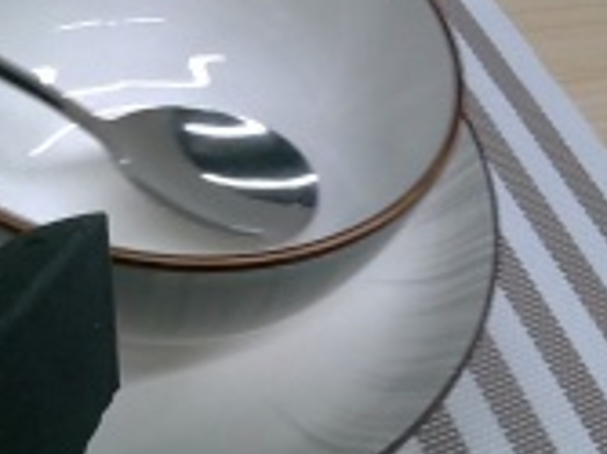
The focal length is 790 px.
Q1. Which is nearer to us in this shot, the spot at (x=543, y=237) or the spot at (x=423, y=419)? Use a full sentence.
A1. Comparing how far the spot at (x=543, y=237) and the spot at (x=423, y=419) are from the camera, the nearer is the spot at (x=423, y=419).

Q2. Estimate depth: the spot at (x=514, y=328). Use a full sentence.
A2. The camera sees the spot at (x=514, y=328) at a depth of 0.218 metres.

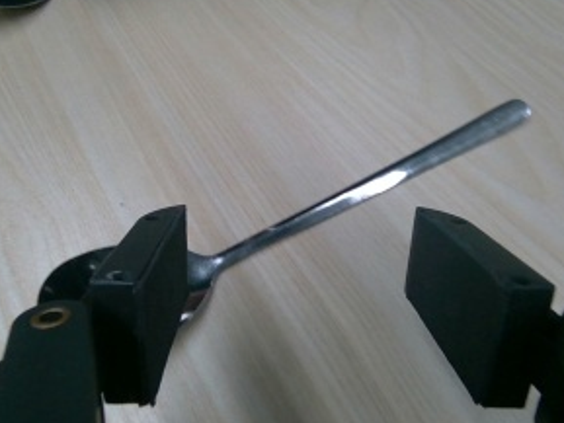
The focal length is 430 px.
Q3. Which is nearer to us in this shot, the spot at (x=135, y=112) or the spot at (x=217, y=390)? Use a full sentence.
A3. Comparing how far the spot at (x=135, y=112) and the spot at (x=217, y=390) are from the camera, the nearer is the spot at (x=217, y=390).

Q4. Estimate depth: the spot at (x=190, y=269). Use a full sentence.
A4. The camera sees the spot at (x=190, y=269) at a depth of 0.140 metres.

